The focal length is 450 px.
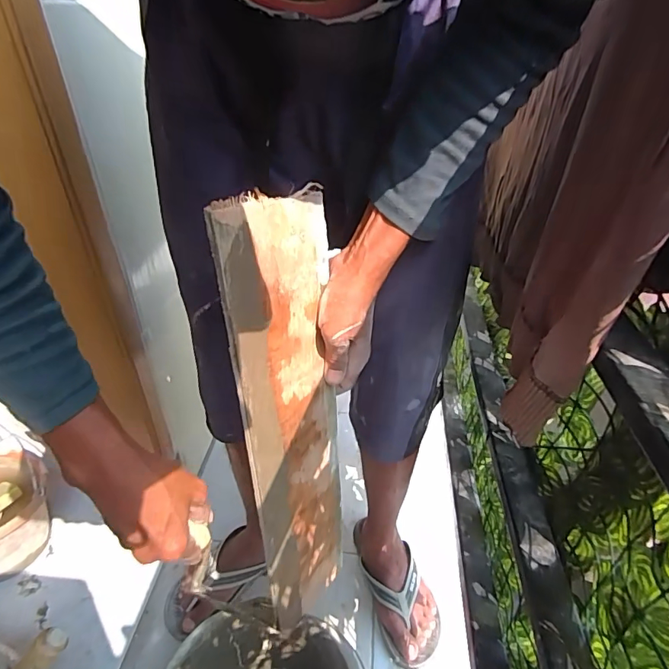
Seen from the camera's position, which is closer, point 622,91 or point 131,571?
point 622,91

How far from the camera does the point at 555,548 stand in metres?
0.41

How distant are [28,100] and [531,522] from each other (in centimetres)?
66.7

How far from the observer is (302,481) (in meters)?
0.46

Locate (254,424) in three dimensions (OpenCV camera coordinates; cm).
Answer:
(-6.9, 8.1, 38.2)

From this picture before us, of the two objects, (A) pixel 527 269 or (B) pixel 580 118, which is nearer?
(B) pixel 580 118

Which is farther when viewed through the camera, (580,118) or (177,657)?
(177,657)

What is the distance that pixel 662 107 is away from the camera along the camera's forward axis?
10.70 inches

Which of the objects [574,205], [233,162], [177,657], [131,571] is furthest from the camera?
[131,571]

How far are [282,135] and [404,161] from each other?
143 mm

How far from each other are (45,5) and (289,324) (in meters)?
0.42

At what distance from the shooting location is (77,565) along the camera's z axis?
811mm

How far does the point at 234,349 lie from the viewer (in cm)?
35.4

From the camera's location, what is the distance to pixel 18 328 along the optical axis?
0.32 meters

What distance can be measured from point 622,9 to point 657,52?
0.269ft

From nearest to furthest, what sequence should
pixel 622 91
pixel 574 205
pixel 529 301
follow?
pixel 622 91, pixel 574 205, pixel 529 301

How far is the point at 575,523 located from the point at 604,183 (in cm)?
30.2

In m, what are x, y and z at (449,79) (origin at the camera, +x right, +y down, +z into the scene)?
(0.090, -0.194, 0.381)

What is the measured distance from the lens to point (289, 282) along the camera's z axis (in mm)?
391

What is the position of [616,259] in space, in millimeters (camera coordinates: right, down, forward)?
(177, -44, 288)

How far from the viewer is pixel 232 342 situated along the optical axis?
1.155 feet

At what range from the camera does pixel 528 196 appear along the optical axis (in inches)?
19.30

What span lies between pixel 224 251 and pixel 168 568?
0.72 metres
